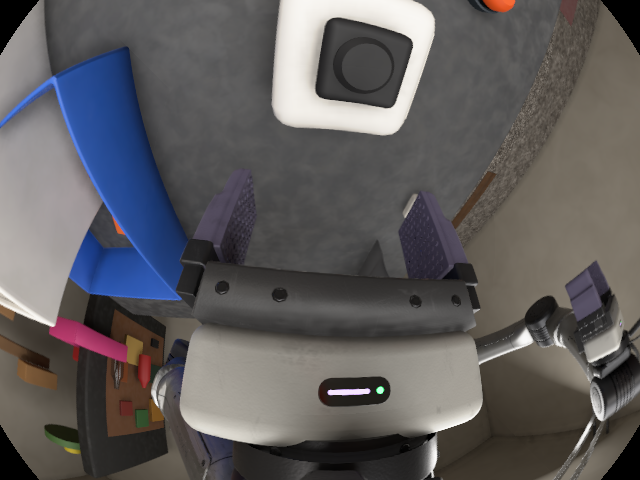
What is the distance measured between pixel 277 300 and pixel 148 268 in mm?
664

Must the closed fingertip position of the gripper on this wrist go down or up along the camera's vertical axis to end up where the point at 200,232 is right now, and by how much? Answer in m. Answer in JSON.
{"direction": "down", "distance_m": 0.019}

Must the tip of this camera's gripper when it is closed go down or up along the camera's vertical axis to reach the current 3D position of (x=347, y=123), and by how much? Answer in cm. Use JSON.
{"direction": "up", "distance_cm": 12.1}

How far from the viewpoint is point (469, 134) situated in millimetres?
398

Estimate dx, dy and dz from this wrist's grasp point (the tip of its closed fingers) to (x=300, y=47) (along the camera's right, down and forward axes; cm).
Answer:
(-2.8, -17.0, 3.4)

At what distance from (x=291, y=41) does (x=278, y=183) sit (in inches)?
12.59

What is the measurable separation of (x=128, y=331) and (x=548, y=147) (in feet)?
13.14

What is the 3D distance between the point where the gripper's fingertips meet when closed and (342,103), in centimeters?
16.4

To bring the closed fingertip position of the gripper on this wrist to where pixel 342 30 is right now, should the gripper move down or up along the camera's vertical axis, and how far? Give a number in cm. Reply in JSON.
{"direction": "up", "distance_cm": 16.1}

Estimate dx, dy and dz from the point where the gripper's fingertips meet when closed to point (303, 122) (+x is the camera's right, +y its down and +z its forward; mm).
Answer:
(-28, -118, 110)

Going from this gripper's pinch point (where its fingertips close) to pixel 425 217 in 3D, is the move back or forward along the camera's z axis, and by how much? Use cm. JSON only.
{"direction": "back", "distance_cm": 2.0}

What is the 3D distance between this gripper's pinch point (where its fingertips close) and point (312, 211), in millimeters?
423

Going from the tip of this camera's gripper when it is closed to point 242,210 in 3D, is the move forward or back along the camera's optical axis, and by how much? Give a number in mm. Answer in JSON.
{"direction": "back", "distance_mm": 24}

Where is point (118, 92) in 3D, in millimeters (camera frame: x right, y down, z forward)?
(-306, -224, 183)

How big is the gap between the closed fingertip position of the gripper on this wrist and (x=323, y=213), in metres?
0.43

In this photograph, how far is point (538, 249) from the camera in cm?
143.4

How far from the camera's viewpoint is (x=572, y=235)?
1.04 m

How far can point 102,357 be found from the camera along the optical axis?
80.7cm

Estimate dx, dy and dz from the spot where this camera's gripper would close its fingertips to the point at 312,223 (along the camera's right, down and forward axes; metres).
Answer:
(-0.028, -0.021, 0.456)

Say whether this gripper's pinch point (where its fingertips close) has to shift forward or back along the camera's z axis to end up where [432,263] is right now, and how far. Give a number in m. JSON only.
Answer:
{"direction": "back", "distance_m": 0.029}
